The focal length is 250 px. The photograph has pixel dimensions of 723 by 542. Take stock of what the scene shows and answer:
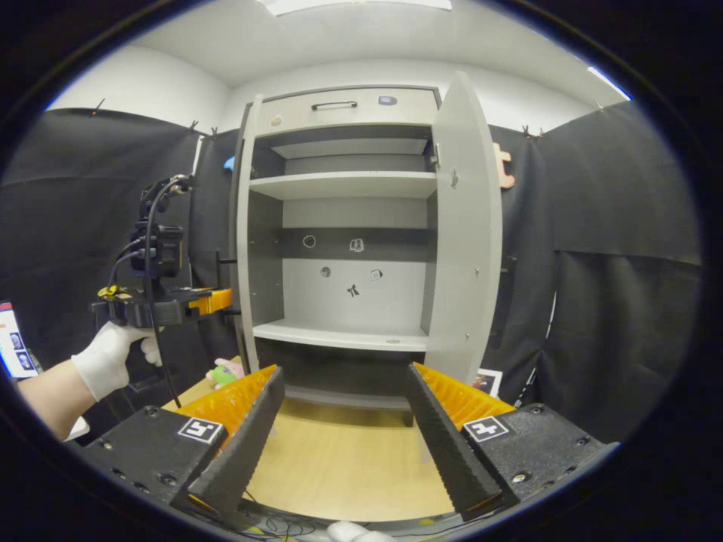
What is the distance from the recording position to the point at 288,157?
27.36 inches

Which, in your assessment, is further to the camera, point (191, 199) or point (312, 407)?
point (191, 199)

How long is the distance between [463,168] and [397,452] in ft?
2.438

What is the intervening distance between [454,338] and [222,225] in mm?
1084

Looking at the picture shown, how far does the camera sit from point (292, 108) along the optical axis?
470mm

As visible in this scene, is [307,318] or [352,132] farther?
[307,318]

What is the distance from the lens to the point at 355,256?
769 millimetres

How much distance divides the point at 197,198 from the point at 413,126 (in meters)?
1.088

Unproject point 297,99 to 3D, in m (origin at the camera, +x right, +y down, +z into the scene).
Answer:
(-0.154, -0.517, 0.465)

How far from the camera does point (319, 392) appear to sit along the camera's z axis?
2.054 ft

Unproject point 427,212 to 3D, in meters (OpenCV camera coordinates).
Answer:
(0.210, -0.208, 0.722)

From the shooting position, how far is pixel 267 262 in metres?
0.690

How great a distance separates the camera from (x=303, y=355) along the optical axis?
0.805 m

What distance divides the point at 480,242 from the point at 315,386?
0.654m

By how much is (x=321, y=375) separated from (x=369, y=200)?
0.659 metres

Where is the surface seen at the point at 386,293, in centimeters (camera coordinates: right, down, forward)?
(8.2, 8.1, 77.4)

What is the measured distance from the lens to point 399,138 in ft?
1.759

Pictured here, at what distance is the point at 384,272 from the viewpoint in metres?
0.767

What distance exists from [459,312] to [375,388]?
18.55 inches

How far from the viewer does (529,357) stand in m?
0.905

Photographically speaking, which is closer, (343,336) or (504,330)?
(343,336)
